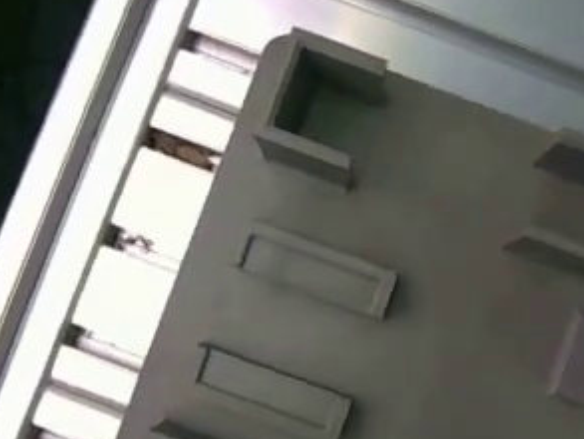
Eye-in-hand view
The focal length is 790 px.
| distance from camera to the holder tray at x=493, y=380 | 11.0 inches |
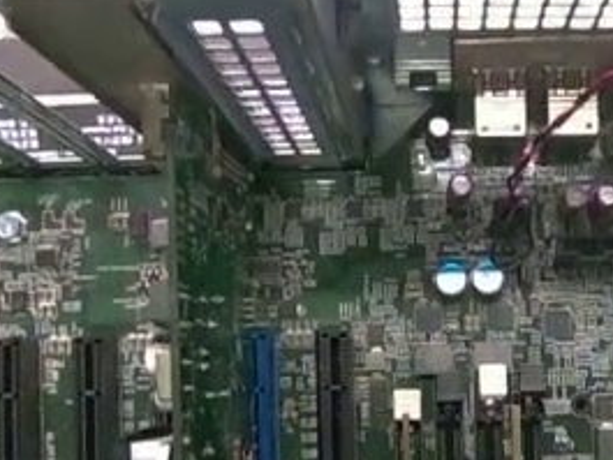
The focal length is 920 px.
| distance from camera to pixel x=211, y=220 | 7.8 inches |
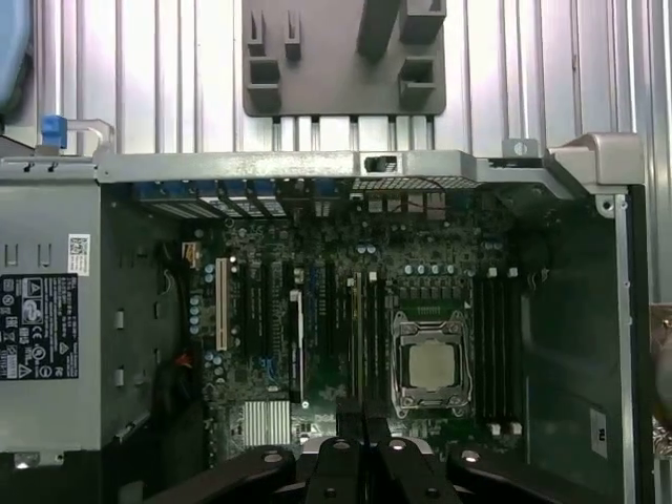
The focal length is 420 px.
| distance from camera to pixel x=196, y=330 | 15.3 inches |
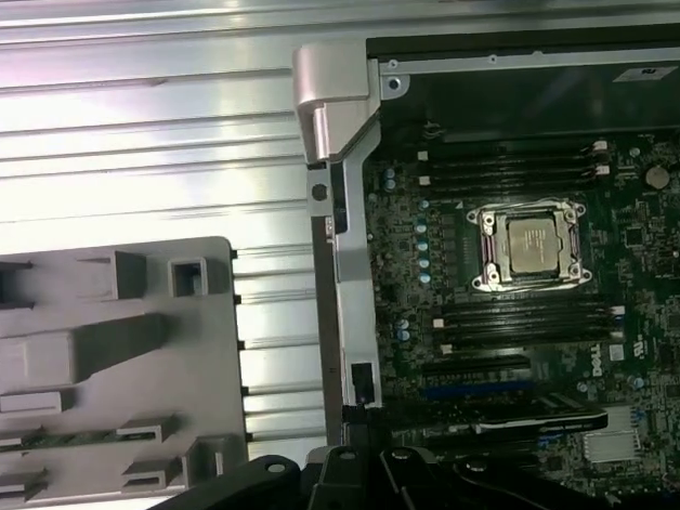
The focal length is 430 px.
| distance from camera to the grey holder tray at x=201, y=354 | 14.3 inches |
